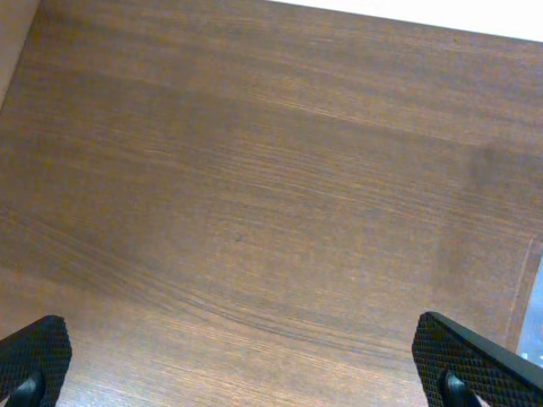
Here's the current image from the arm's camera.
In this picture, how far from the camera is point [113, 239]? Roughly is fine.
That's 17 inches.
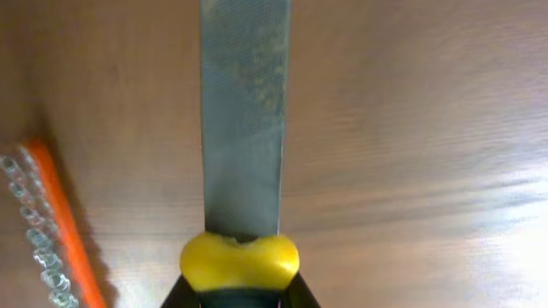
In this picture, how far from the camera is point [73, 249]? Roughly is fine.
That's 8 inches.
